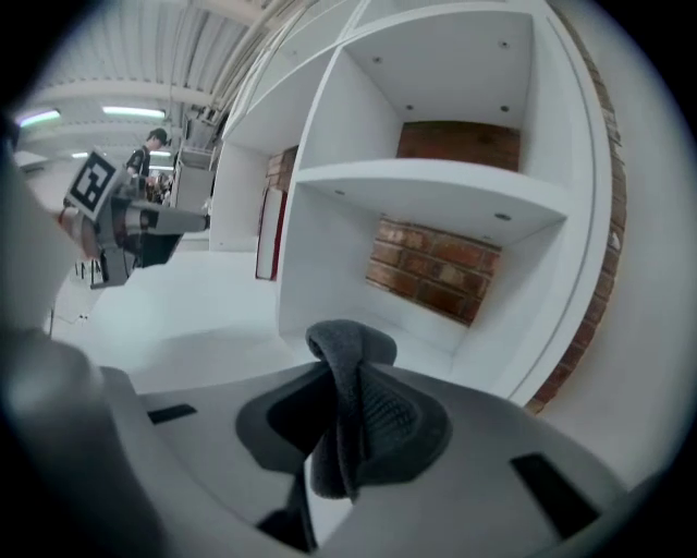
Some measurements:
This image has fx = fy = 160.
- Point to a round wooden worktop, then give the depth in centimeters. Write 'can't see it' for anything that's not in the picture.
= can't see it
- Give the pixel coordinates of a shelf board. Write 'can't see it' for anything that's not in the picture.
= (436, 191)
